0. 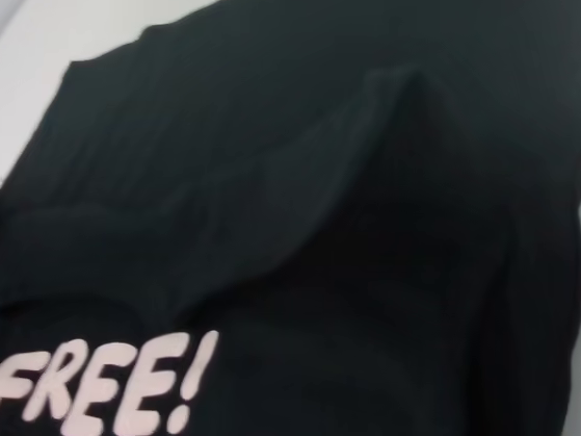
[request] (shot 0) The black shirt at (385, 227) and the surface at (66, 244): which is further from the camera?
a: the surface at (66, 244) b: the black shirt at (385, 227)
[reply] a
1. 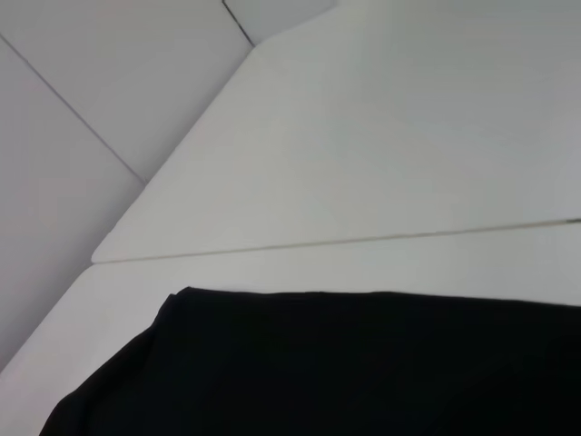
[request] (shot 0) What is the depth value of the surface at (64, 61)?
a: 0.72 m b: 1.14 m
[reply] a
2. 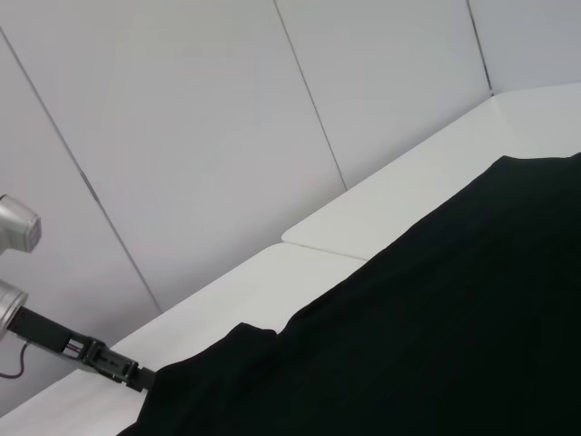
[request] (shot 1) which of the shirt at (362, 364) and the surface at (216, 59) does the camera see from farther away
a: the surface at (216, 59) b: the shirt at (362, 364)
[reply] a
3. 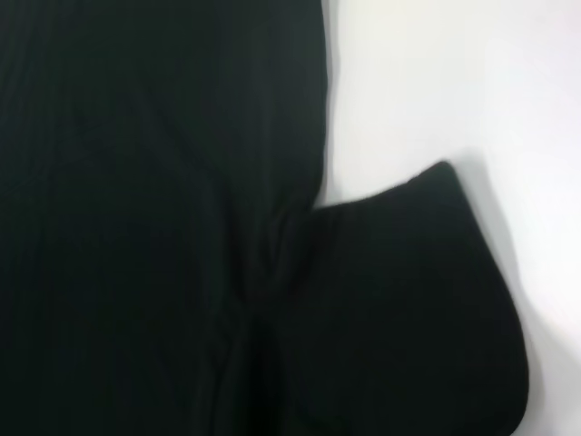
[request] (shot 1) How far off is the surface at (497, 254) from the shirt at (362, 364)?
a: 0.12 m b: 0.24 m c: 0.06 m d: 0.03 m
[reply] a
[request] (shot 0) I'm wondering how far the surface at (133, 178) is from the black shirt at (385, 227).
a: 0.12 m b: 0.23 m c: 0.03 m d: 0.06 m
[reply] b
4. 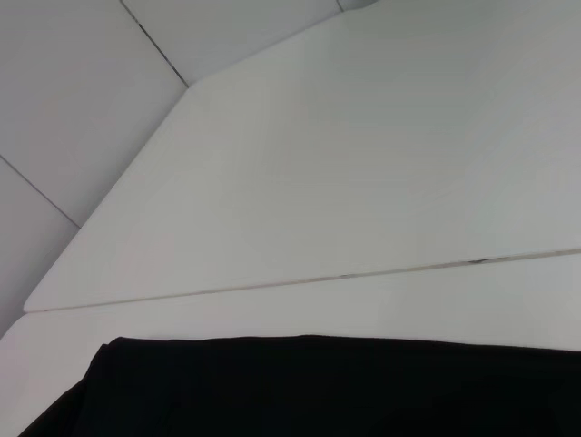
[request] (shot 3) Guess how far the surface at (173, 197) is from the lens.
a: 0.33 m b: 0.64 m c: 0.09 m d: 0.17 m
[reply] a
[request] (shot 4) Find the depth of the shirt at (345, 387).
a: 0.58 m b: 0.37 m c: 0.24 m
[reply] b
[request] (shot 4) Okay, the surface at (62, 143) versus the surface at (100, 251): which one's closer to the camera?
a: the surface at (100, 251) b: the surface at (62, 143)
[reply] a
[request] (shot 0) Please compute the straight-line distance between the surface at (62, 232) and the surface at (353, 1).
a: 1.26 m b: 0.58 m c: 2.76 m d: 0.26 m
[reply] d
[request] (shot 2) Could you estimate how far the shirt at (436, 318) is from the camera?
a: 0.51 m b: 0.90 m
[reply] a
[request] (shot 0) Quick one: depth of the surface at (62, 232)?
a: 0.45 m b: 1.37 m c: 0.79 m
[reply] a
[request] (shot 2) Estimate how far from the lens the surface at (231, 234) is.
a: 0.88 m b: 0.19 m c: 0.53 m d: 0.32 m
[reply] a
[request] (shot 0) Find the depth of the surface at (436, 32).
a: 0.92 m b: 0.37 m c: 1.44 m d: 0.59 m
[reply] b
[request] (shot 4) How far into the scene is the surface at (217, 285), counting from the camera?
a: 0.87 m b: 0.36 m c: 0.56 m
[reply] c
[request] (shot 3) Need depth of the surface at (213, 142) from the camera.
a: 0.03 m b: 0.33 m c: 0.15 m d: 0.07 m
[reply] b
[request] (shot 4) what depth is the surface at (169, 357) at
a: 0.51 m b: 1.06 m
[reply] a
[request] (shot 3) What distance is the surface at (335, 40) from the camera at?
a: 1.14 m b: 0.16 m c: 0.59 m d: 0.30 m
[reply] d
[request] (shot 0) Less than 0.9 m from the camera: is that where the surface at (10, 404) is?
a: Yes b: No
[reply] a
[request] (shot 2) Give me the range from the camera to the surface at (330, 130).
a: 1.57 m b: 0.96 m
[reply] b
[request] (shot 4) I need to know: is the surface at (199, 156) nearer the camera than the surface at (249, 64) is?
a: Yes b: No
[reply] a
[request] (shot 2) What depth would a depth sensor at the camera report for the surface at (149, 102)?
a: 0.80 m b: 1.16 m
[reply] a
